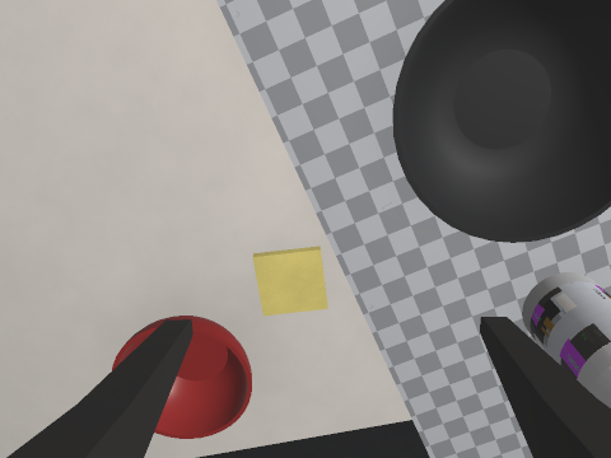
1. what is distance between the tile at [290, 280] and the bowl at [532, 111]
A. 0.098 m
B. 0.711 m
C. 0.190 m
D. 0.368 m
C. 0.190 m
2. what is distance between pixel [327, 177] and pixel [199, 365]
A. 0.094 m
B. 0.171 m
B. 0.171 m
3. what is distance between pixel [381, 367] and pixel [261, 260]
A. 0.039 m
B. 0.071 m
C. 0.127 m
C. 0.127 m
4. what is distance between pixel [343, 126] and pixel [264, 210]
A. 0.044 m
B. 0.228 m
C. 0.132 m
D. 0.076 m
D. 0.076 m
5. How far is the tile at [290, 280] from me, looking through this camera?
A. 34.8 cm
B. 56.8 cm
A. 34.8 cm
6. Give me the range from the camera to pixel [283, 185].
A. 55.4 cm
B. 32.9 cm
B. 32.9 cm
